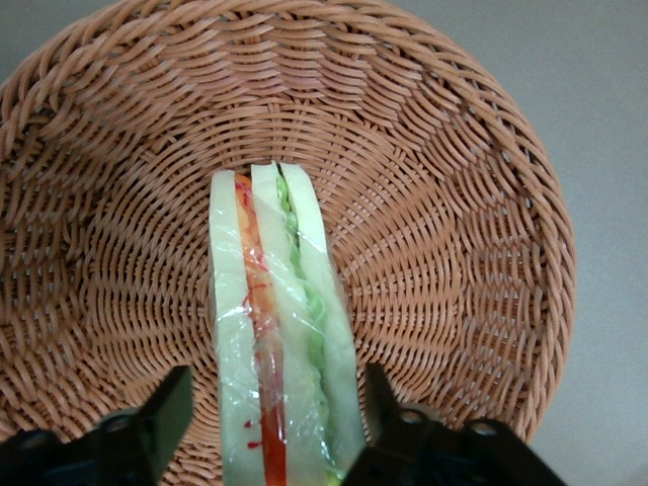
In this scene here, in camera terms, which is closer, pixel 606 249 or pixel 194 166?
pixel 194 166

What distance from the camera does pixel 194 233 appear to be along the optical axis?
214 mm

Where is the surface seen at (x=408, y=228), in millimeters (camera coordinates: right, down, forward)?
(45, -11, 217)

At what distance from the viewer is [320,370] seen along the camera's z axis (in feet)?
0.466

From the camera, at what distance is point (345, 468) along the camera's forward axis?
0.133m

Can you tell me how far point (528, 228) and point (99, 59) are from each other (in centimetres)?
20.2

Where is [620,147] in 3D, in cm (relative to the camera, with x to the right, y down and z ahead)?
(17.0, -5.8, 22.6)

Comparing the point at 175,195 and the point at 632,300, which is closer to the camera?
the point at 175,195

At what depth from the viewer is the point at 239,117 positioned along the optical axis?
0.203m

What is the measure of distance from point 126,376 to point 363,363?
13.8 cm

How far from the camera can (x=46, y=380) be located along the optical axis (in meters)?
0.205

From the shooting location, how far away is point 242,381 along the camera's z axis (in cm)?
13.4

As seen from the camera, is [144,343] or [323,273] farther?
[144,343]

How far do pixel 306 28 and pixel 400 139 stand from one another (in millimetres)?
72

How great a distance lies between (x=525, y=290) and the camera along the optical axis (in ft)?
0.640

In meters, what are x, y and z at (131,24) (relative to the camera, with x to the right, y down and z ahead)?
(-0.077, -0.088, 0.154)

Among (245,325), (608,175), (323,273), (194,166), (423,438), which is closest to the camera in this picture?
(423,438)

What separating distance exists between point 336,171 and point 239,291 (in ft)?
0.299

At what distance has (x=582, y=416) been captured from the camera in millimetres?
261

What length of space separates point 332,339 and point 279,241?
47mm

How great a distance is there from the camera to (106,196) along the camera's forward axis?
0.684ft

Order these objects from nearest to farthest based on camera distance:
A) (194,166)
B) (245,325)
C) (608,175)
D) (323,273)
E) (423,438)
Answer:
(423,438) < (245,325) < (323,273) < (194,166) < (608,175)

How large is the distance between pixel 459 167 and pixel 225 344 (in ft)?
0.460
